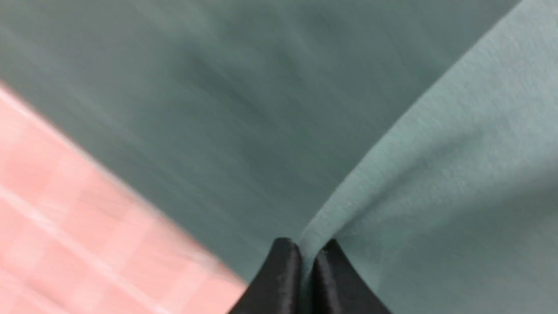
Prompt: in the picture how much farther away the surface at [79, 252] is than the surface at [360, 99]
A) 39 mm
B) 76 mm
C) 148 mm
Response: A

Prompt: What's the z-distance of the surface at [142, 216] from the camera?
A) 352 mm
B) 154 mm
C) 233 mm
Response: C

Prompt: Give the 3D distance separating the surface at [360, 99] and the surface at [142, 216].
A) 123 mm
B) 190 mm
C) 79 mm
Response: A

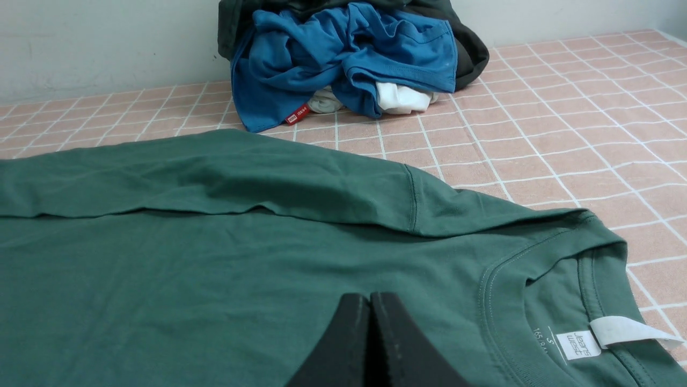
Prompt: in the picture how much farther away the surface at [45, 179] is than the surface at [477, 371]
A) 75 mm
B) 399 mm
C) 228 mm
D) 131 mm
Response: C

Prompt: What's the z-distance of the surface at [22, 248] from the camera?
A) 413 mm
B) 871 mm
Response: A

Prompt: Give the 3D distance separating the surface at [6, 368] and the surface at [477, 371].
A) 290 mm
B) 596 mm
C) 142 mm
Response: A

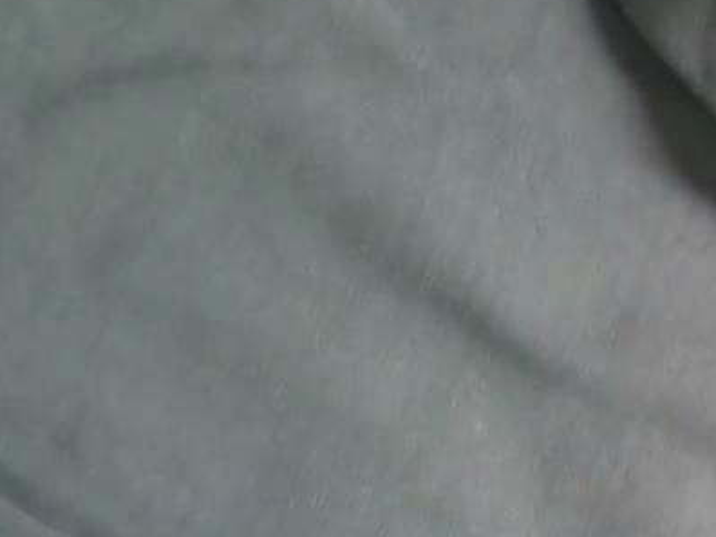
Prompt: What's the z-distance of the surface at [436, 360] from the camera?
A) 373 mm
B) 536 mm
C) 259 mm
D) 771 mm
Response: C

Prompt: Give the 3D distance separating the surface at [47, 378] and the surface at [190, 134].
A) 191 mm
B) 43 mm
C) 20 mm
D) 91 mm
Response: B

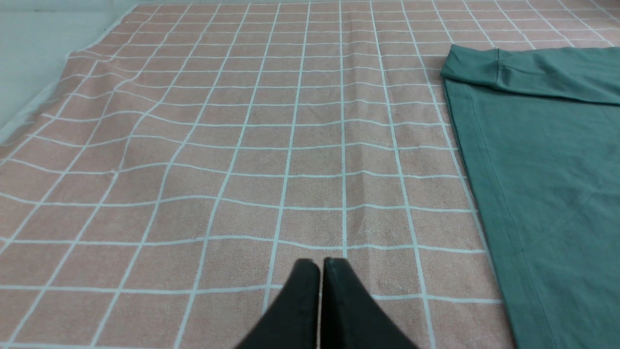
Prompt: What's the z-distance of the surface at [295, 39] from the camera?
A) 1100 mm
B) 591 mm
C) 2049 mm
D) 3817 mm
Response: B

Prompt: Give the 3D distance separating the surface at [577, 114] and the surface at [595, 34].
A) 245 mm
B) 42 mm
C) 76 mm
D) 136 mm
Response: A

